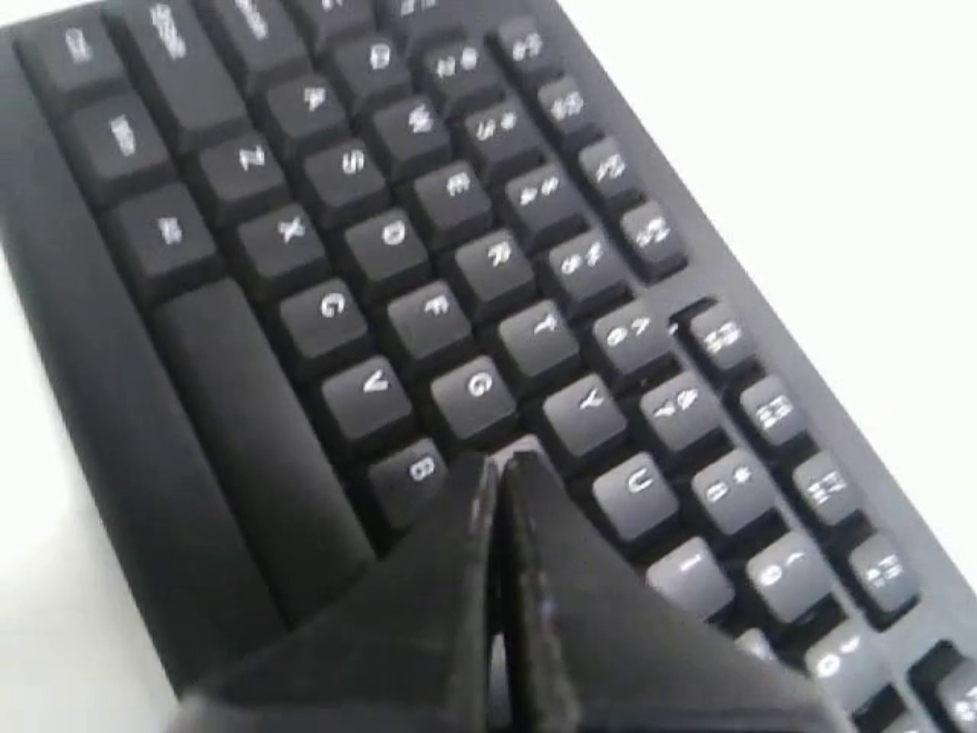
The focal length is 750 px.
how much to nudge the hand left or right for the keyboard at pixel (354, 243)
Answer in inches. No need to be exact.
Left: 1 inch.
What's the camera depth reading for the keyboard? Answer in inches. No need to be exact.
6 inches.
